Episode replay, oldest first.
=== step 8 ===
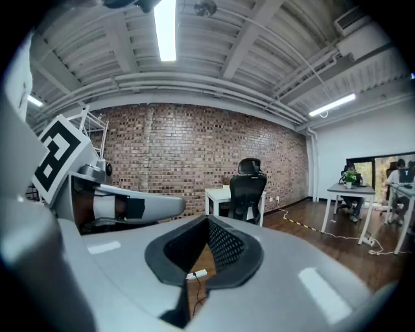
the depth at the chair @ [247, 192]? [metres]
1.08
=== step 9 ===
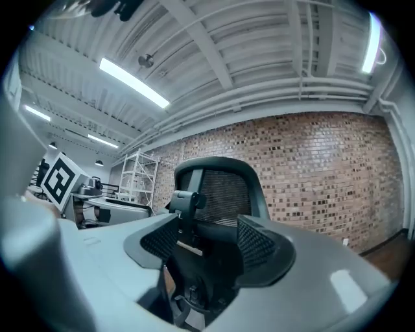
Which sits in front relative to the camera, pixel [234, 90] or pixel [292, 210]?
pixel [292, 210]
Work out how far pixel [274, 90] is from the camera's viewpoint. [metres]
1.10
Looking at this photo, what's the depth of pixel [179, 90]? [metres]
1.61
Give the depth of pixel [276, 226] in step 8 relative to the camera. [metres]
1.50
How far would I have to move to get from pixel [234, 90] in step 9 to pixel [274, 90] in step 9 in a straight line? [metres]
0.63
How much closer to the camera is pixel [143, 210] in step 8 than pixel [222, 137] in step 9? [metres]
1.65
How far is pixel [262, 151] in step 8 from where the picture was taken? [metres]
2.05
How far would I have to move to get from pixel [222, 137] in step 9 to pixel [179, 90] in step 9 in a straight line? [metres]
1.30
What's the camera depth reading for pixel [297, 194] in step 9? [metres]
0.96
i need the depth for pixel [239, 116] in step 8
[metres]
1.97
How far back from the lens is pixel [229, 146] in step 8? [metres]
1.85
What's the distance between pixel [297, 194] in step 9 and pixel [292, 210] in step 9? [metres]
0.19
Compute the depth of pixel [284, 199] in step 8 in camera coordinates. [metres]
2.18
